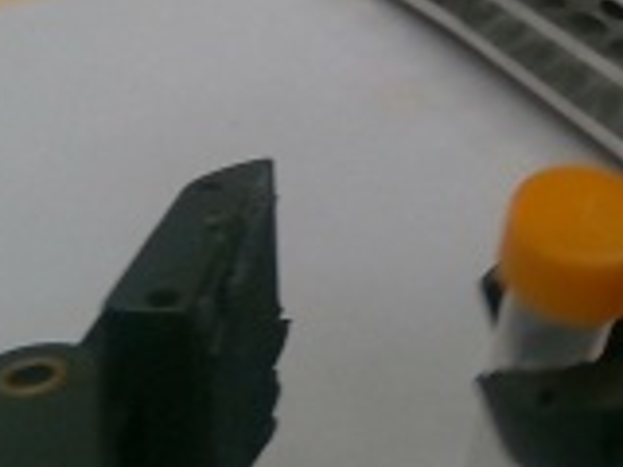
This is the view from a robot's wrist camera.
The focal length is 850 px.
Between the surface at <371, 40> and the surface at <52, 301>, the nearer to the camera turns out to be the surface at <52, 301>.
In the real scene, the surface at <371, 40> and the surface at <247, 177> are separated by 30.7 cm, point to point.
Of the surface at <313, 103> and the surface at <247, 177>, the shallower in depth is the surface at <247, 177>.
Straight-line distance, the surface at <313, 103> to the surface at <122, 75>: 7.8 cm.
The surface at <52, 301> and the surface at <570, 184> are 19.0 cm apart.
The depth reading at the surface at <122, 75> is 35.2 cm.
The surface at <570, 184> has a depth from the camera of 11.5 cm.
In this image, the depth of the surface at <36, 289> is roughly 26.7 cm.
